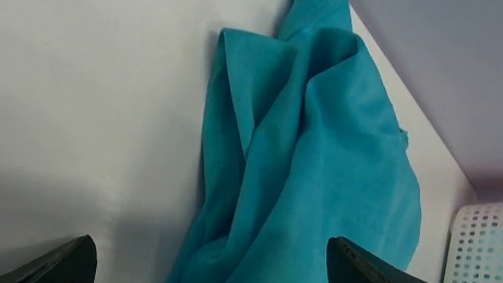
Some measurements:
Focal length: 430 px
**How far must the fingertips go to be at the cloth at [307, 165]?
(1) 6 centimetres
(2) 9 centimetres**
1

